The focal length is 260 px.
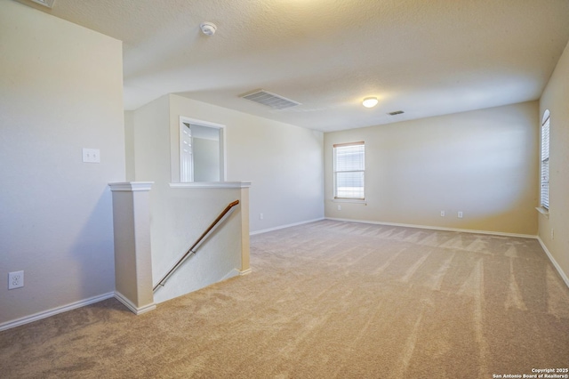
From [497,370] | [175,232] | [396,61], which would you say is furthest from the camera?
[175,232]

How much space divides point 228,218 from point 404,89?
317 centimetres

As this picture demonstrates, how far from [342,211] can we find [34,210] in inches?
239

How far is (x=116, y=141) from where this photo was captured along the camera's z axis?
249 cm

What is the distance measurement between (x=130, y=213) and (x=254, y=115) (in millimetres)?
3685

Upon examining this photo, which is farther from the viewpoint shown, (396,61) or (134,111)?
(134,111)

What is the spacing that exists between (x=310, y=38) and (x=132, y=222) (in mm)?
2319

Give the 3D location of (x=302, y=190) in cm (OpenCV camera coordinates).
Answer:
(46, 3, 654)

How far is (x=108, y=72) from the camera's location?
97.0 inches

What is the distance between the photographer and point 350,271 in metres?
3.01

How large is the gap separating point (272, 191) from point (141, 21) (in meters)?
3.91

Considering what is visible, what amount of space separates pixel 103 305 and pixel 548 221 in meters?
5.36

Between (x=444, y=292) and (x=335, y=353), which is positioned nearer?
(x=335, y=353)

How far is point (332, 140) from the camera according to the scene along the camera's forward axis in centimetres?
715

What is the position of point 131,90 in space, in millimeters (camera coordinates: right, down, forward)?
(-2296, -1484, 3883)

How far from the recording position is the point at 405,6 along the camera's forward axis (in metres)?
2.05

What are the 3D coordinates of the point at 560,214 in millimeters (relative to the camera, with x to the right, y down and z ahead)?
(3056, 281, 2871)

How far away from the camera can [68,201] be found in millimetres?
2217

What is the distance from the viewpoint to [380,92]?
13.1 feet

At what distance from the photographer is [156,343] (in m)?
1.70

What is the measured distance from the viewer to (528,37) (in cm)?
250

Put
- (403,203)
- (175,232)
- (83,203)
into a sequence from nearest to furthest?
(83,203)
(175,232)
(403,203)

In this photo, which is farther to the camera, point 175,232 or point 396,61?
point 175,232
